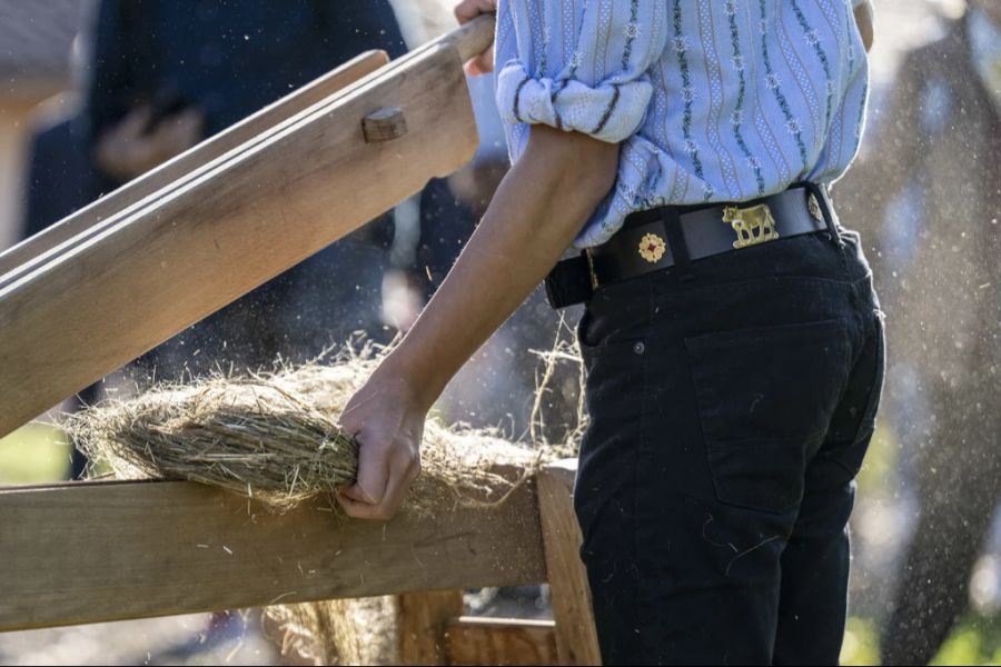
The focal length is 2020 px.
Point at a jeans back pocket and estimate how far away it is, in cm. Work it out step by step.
Pixel: (767, 406)
Endpoints: (739, 506), (788, 326)
Size in the image = √((788 - 739)² + (506 - 326)²) = 187 px
Real size ≈ 16.0 cm
Distance from the camera = focal length × real size / size in the image = 2020 × 16.0 / 187 = 172.8 cm
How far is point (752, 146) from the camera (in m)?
1.771
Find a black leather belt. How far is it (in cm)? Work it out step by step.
Pixel: (689, 239)
Endpoints: (546, 279), (829, 199)
Size in the image = √((829 - 546)² + (279 - 199)²) = 294 px
Real size ≈ 25.8 cm
Distance from the camera = focal length × real size / size in the image = 2020 × 25.8 / 294 = 177.3 cm
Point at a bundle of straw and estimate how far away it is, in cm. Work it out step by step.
Pixel: (281, 440)
Endpoints: (68, 420), (548, 457)
Size in the image = √((548 - 68)² + (457 - 420)²) = 481 px
Real size ≈ 42.9 cm
Distance from the camera = focal length × real size / size in the image = 2020 × 42.9 / 481 = 180.2 cm
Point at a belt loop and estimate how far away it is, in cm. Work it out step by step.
Pixel: (677, 242)
Endpoints: (666, 206), (687, 280)
Size in the image = √((687 - 666)² + (280 - 206)²) = 77 px
Real size ≈ 6.7 cm
Distance from the camera = focal length × real size / size in the image = 2020 × 6.7 / 77 = 175.8 cm
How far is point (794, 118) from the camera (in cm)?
178.7
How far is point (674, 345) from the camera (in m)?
1.727
